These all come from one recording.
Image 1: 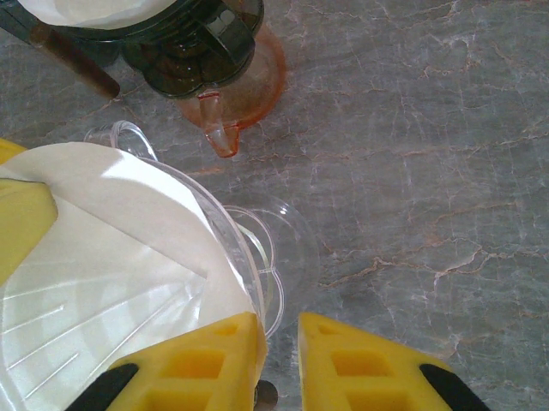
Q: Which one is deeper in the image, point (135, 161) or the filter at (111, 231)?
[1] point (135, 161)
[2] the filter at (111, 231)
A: [2]
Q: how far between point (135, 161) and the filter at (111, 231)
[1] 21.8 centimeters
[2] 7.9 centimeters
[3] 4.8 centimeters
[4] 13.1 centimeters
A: [3]
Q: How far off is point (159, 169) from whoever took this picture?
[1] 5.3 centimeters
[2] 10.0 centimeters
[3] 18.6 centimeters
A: [2]
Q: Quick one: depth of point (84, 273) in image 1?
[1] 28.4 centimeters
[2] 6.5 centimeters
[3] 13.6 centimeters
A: [3]
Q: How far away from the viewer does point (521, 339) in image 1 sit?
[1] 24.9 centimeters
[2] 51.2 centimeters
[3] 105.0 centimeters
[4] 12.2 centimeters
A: [1]
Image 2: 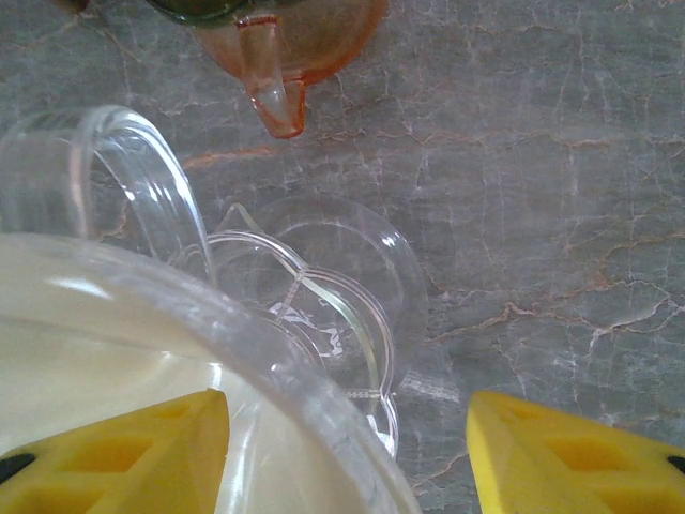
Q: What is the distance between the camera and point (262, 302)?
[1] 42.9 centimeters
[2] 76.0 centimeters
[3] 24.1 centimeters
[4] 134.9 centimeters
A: [3]
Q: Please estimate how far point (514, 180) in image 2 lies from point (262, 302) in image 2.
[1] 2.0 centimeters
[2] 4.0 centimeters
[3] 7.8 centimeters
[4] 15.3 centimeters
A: [4]
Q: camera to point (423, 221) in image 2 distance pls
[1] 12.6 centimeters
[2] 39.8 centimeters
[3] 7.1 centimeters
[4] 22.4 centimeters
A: [4]
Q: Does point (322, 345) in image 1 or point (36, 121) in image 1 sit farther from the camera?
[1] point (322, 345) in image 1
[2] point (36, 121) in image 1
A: [2]
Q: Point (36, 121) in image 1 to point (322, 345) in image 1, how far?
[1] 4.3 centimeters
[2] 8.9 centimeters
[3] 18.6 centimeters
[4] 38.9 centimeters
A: [4]
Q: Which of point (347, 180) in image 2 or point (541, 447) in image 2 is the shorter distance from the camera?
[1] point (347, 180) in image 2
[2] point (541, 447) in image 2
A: [2]
